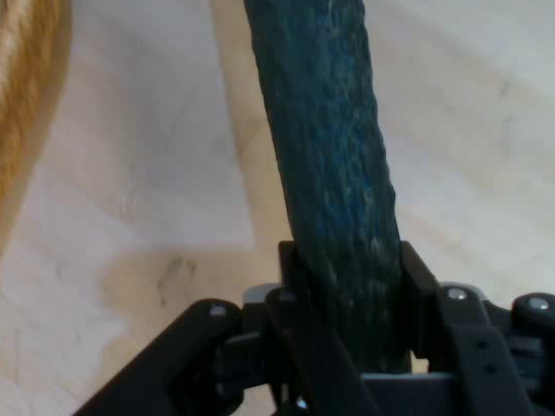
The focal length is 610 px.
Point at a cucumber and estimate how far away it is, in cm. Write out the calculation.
Position in the image: (325, 130)
Opposite edges: (277, 157), (382, 136)
Size in pixels = √((382 − 277)² + (157 − 136)²) = 107 px
True size ≈ 2.8 cm
Distance from the camera = focal length × true size ÷ size in pixels = 610 × 2.8 ÷ 107 = 16.0 cm
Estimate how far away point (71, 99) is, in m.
0.273
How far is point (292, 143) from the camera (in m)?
0.159
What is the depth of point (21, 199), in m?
0.267
